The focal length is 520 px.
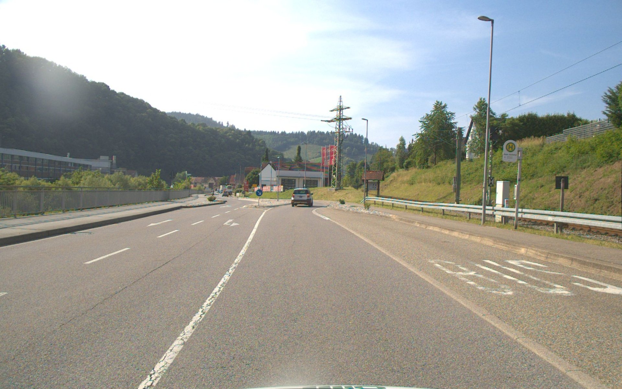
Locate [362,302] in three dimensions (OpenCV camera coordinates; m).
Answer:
(0.64, 1.45, 7.18)

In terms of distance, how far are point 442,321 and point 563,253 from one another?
6.41 meters

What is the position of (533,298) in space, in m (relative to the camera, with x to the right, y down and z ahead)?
(3.09, 1.45, 7.44)

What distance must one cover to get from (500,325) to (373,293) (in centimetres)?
217

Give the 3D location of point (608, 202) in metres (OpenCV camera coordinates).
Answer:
(16.73, 0.58, 29.95)

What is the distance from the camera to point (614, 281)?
894 centimetres

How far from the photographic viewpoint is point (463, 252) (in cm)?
1271

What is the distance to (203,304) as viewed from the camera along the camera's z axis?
22.6 feet

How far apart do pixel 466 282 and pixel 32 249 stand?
10.4 meters

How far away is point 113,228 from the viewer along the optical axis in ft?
63.4

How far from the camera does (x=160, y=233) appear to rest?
1707cm

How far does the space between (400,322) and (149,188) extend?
1634 inches

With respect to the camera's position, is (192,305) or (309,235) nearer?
(192,305)

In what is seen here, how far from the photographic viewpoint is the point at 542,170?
4713 centimetres

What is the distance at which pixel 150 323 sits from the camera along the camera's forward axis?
5976 mm

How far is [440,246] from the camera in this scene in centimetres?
1406

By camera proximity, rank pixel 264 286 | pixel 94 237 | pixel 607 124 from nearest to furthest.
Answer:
pixel 264 286
pixel 94 237
pixel 607 124

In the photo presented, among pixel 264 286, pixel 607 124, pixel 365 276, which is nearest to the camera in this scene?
pixel 264 286

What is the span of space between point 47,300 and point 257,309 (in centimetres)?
292

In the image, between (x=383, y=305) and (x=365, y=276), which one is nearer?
(x=383, y=305)

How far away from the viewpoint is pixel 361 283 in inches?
342

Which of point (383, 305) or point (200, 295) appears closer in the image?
point (383, 305)

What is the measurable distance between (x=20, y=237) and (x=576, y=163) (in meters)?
38.9
